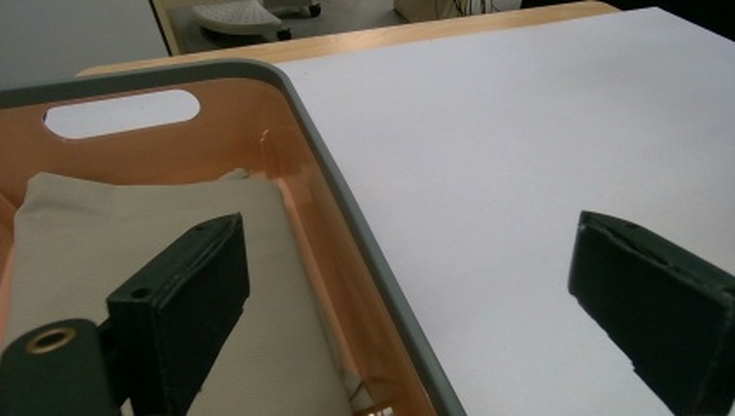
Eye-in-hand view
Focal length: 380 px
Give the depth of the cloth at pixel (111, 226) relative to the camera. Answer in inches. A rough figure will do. 8 inches.
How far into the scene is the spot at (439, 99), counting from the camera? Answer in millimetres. Approximately 373 millimetres.
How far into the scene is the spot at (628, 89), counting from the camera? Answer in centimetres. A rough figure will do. Estimated at 40 centimetres.
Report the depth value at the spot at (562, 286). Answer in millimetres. 234 millimetres, roughly.
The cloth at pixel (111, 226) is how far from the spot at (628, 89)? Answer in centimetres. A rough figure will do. ~49 centimetres
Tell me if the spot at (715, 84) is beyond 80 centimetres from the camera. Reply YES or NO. NO
